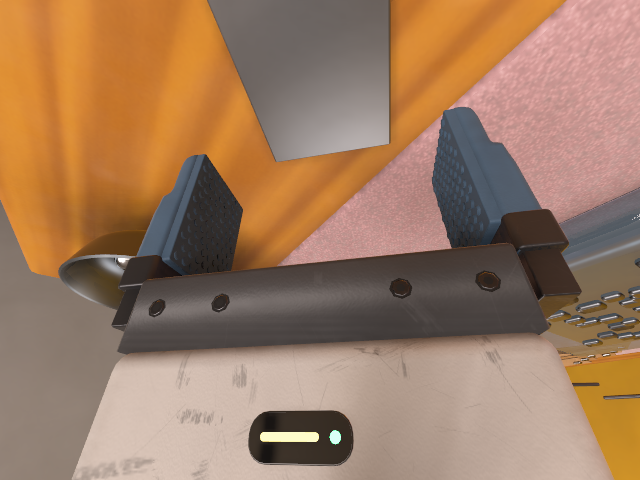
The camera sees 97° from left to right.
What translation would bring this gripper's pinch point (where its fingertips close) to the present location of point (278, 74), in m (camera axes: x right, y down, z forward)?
(-0.024, -0.056, 0.024)

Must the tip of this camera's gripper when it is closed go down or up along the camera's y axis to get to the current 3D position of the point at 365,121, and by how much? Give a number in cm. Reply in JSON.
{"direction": "up", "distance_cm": 4.0}

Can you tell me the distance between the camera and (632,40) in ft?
0.445

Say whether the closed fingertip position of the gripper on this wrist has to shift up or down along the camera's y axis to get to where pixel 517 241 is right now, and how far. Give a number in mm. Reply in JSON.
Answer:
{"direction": "down", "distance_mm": 32}

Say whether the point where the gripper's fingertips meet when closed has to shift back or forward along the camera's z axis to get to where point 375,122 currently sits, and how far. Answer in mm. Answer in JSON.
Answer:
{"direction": "forward", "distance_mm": 46}

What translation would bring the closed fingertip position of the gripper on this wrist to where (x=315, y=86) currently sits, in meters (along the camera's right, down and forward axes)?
(-0.005, -0.052, 0.029)

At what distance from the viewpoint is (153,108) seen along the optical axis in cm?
17.1

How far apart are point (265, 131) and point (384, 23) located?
86mm

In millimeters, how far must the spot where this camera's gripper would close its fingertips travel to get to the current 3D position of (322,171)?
86

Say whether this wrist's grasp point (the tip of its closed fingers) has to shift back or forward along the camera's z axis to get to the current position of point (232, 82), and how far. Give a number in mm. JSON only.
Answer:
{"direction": "forward", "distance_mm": 30}

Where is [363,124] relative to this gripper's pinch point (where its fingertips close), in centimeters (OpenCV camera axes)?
(2.5, -3.9, 4.8)

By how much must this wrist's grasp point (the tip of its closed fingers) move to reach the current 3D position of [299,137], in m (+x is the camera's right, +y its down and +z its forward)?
(-0.015, -0.034, 0.056)

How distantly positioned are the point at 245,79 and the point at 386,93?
0.078 meters

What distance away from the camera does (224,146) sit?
0.193 m

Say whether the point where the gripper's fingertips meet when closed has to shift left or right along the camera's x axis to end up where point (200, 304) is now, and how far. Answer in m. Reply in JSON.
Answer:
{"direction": "left", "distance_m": 0.032}

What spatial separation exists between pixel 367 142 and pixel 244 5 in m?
0.097

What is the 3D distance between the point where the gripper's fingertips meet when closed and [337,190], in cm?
10.1

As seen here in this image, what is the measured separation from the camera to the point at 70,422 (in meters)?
1.062

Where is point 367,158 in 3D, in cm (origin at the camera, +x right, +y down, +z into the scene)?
(3.4, -5.8, 20.1)

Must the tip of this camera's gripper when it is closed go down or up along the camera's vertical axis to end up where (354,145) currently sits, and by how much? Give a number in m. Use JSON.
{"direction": "up", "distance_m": 0.030}
